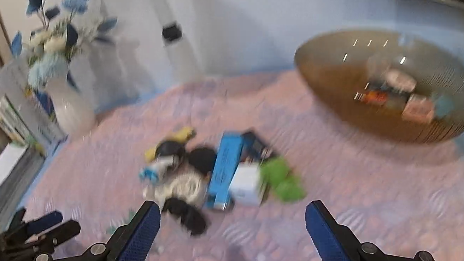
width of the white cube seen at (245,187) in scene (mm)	31
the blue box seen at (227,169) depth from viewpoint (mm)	215
